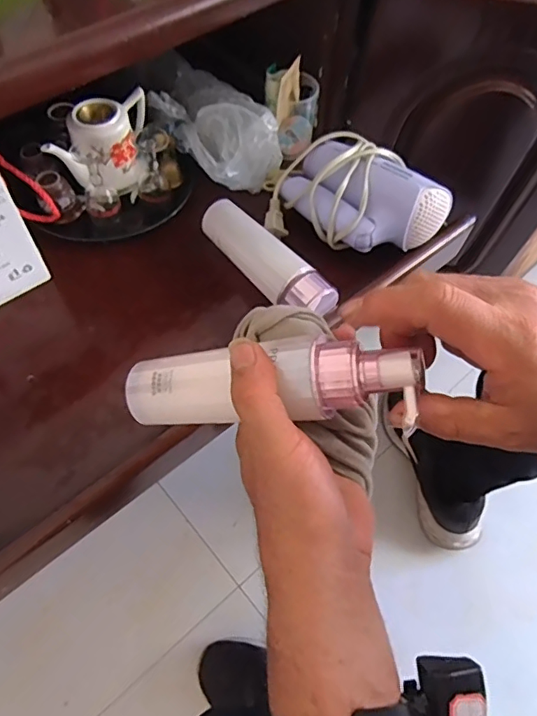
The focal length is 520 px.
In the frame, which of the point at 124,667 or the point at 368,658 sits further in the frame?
the point at 124,667

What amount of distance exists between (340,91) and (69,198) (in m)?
0.367

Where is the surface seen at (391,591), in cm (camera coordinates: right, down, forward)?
(19.5, 37.0, 82.1)

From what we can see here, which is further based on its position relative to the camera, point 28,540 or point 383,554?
point 383,554

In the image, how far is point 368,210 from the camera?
51.6cm

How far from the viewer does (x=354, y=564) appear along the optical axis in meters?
0.269

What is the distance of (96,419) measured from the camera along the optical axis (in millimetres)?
453

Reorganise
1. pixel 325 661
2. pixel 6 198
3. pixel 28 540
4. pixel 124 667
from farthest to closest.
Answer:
pixel 124 667 → pixel 6 198 → pixel 28 540 → pixel 325 661

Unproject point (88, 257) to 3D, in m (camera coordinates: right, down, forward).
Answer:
(-0.186, -0.104, 0.534)

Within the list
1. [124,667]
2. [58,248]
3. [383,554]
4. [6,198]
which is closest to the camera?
[6,198]

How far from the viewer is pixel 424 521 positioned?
838 mm

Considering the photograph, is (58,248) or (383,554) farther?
(383,554)

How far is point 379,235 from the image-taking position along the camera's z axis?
515mm

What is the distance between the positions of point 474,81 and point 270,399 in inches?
21.25

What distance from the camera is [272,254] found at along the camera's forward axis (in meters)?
0.501

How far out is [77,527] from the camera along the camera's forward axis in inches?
15.86

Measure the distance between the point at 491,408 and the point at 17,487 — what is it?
14.36 inches

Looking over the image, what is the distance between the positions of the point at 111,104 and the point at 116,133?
0.111 feet

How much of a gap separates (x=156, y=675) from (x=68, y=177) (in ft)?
2.284

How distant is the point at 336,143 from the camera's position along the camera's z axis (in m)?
0.555

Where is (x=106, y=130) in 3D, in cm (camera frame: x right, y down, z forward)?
(-16.5, -23.1, 52.6)

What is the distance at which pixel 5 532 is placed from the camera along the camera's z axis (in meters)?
0.403

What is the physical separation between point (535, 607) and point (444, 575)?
13.4 cm
